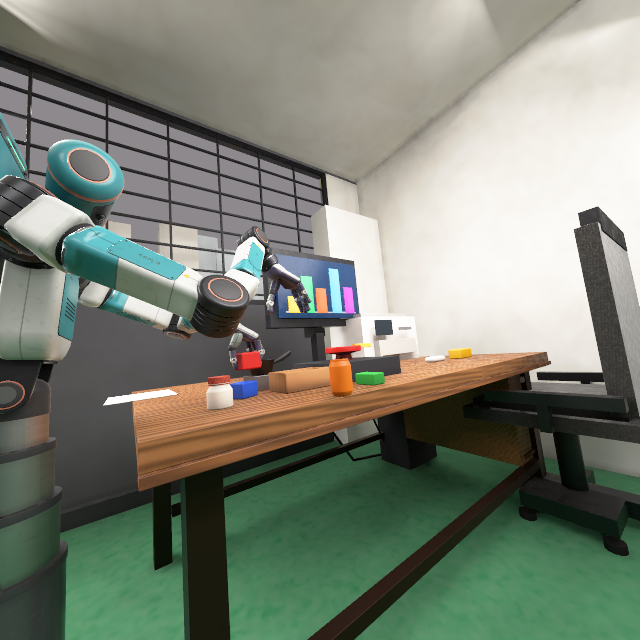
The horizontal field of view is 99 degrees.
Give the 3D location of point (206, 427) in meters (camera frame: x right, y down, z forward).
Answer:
(-0.201, 0.190, 0.480)

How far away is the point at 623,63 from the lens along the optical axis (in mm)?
1604

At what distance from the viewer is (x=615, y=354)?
0.997m

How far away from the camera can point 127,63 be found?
1.885 metres

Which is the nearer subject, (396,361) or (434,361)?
(396,361)

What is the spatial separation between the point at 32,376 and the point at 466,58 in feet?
10.108

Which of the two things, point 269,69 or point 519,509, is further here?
point 269,69

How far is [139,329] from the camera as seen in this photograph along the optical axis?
192.7cm

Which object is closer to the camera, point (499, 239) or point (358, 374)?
point (358, 374)

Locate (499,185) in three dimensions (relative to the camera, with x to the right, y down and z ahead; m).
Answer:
(1.417, -1.062, 2.142)

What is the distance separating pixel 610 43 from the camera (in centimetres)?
164.6

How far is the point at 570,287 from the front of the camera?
180.3 cm

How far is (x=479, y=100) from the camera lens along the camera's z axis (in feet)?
7.413

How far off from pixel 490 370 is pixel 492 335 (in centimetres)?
129.0

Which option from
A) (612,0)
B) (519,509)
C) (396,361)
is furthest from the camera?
(612,0)

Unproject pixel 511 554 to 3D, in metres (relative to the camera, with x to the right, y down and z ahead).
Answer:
(0.777, 0.951, 1.101)

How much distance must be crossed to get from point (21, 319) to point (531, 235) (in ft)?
8.628

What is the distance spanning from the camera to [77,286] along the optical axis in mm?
674

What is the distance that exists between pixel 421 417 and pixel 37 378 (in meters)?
1.873

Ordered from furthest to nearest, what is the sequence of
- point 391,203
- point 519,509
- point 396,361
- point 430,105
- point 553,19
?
1. point 391,203
2. point 430,105
3. point 553,19
4. point 519,509
5. point 396,361

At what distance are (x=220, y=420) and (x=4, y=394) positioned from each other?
0.398 meters

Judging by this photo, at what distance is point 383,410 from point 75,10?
8.981ft

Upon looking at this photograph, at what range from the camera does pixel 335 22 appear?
175.6 cm
